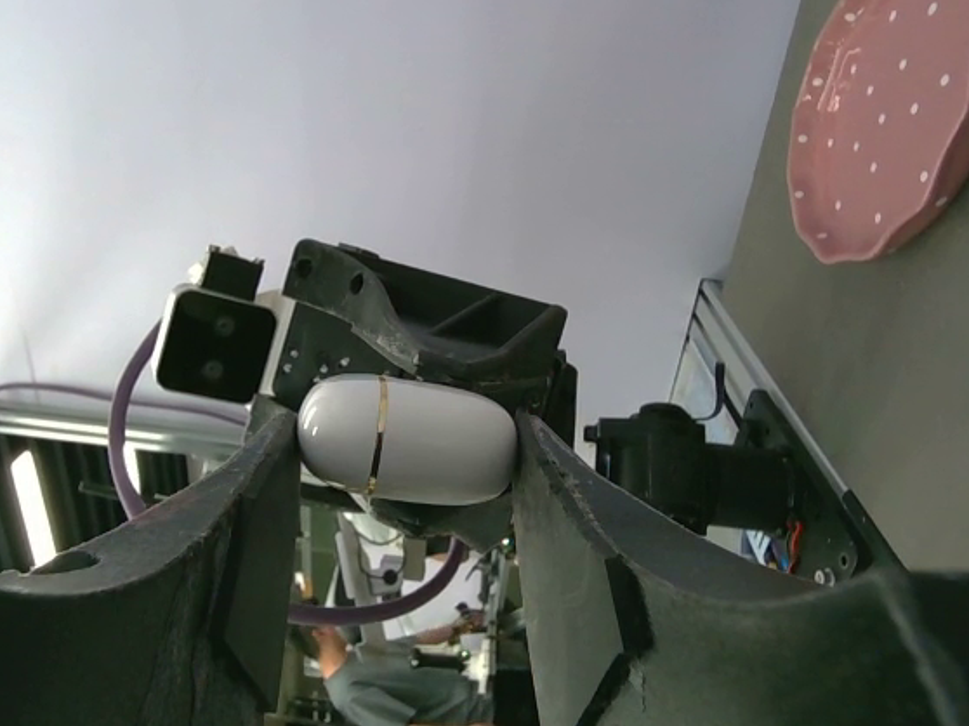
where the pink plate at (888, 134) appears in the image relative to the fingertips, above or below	Above.
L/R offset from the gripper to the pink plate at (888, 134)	290 mm to the right.
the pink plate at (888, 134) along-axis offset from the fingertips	284 mm.
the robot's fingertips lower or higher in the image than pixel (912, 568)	Higher.
